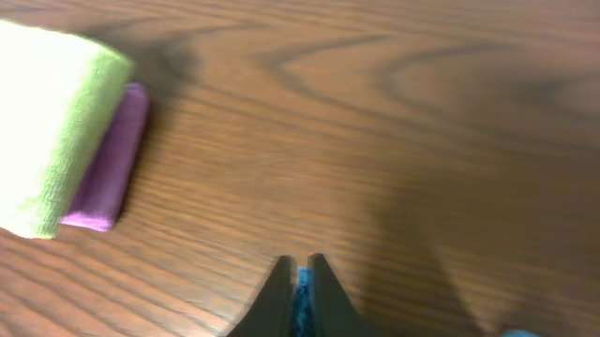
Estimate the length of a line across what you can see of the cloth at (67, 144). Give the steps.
Physical size ≈ 10.7 cm
Edge pixels: (67, 34), (67, 211)
Apparent size = 211 - 34 = 177 px
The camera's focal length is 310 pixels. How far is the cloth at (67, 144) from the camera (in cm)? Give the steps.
Distance = focal length · physical size / apparent size = 310 · 10.7 / 177 = 18.7 cm
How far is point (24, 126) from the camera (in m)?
0.176
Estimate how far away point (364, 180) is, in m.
0.212
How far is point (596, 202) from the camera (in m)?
0.186
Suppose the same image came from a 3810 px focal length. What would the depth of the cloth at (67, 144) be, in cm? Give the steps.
Distance = focal length · physical size / apparent size = 3810 · 10.7 / 177 = 230.3 cm
